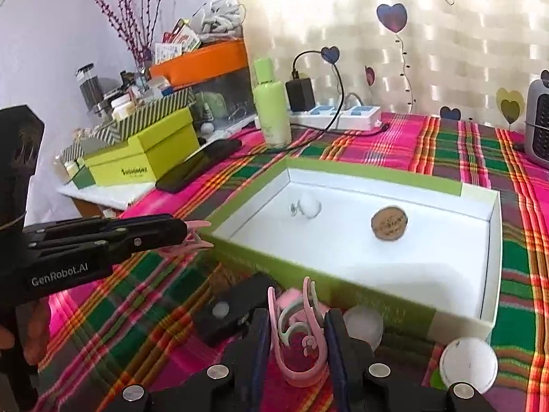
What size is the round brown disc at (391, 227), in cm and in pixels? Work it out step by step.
Physical span ≈ 2.9 cm
Opposite edges: (382, 208), (397, 239)
Span in the image = √((397 − 382)² + (239 − 208)²) = 34 px
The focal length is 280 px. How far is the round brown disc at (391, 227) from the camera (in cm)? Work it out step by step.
Distance = focal length × physical span / span in the image = 280 × 2.9 / 34 = 23.9 cm
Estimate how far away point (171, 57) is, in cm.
51.2
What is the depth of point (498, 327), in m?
0.151
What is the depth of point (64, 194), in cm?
74.3
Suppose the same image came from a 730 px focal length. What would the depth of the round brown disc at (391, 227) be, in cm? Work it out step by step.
Distance = focal length × physical span / span in the image = 730 × 2.9 / 34 = 62.3 cm
